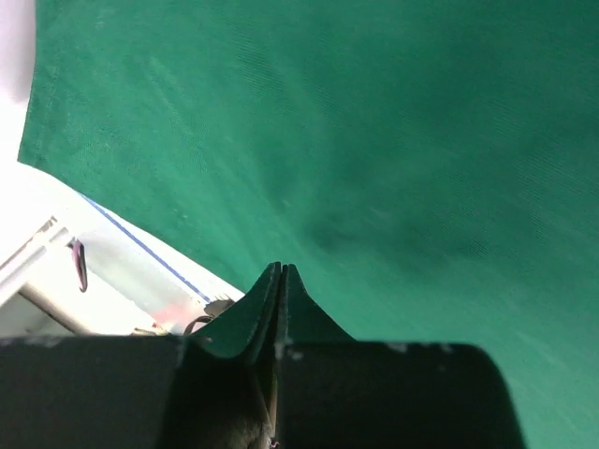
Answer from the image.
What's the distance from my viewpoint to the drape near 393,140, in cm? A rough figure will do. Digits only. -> 10
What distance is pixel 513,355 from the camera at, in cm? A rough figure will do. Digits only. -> 15
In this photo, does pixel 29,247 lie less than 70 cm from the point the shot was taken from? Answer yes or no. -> yes
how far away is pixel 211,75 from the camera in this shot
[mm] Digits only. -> 122
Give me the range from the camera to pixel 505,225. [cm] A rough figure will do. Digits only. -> 10
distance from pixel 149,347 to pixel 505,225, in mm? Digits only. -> 102
